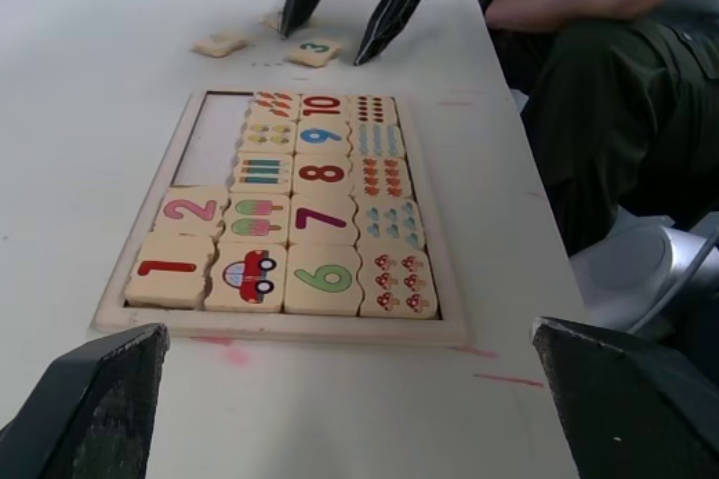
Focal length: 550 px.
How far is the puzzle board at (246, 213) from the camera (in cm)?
24.3
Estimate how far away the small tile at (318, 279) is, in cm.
20.7
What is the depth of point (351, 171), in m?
0.26
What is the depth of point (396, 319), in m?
0.20
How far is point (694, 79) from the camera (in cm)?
78.4
